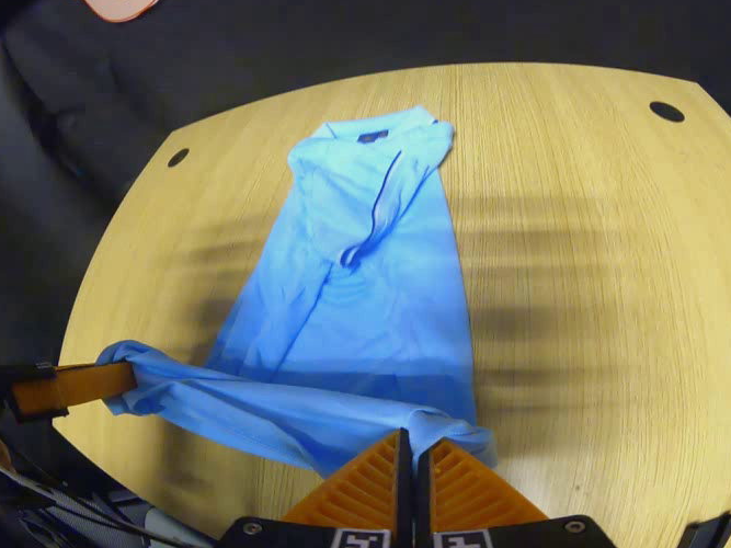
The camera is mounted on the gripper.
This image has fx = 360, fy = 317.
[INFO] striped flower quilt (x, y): striped flower quilt not found
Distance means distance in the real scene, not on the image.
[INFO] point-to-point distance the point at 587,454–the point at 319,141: 44.4 centimeters
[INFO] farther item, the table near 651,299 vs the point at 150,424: the point at 150,424
